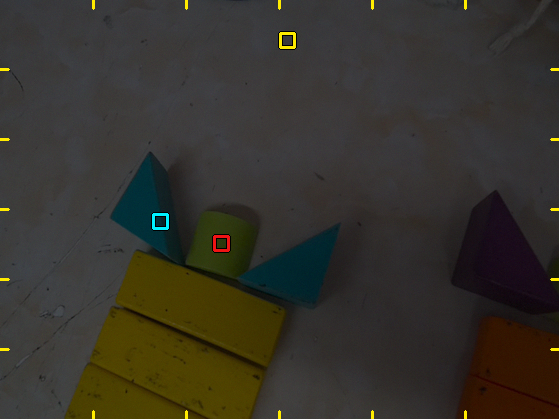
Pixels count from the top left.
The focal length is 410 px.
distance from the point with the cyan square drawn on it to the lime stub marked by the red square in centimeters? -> 3.4 centimetres.
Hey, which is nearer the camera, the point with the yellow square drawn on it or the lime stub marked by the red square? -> The lime stub marked by the red square.
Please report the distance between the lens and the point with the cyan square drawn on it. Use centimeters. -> 20.9 centimetres.
